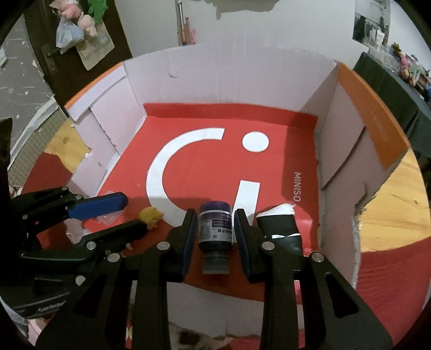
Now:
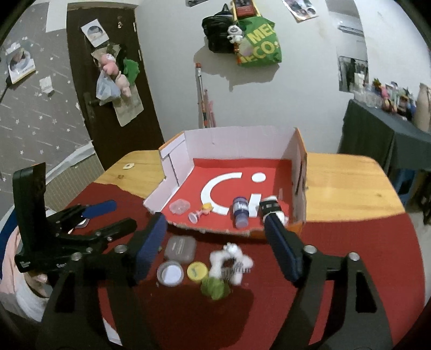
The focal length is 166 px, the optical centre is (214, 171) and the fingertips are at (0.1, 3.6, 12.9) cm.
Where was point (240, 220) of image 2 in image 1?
[212, 269]
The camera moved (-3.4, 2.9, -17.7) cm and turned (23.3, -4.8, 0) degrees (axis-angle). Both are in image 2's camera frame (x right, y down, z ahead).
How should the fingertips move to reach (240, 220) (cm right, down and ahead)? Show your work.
In image 1: (212, 269)
Lens distortion: noticeable, but triangulation still works here
Corrected for the turn = (212, 269) rotated by (-23.3, 4.8, 0) degrees = (228, 399)
Parallax in y = 399 - 220 = 179 px
Pixels from centre = 399 - 171 = 228 px
Depth = (focal length * move down - pixels from centre * move ahead) / parallax = (166 * 2.9 - 228 * (-17.7)) / 179 = (481.4 - (-4035.6)) / 179 = 4517 / 179 = 25.2 cm
Right of the camera ≈ 4.1 cm
Down from the camera ≈ 7.6 cm
Offset = (right, down, depth) - fingertips = (4.1, 7.6, 25.2) - (0.1, 3.6, 12.9) = (4.0, 4.0, 12.3) cm
If I closed now, would that point be between the fingertips? no
